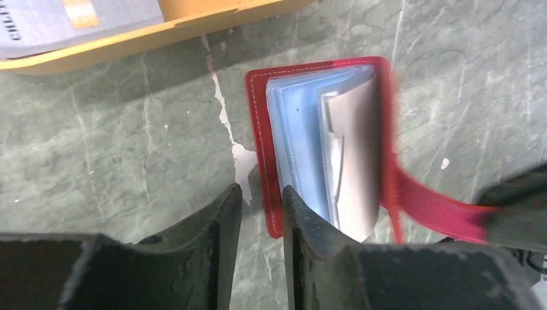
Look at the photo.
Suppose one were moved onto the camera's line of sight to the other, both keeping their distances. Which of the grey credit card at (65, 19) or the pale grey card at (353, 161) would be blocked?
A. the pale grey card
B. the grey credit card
A. the pale grey card
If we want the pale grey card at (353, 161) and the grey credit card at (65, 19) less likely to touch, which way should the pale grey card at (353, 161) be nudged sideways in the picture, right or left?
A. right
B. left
A. right
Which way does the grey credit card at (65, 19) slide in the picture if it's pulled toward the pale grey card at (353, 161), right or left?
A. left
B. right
B. right
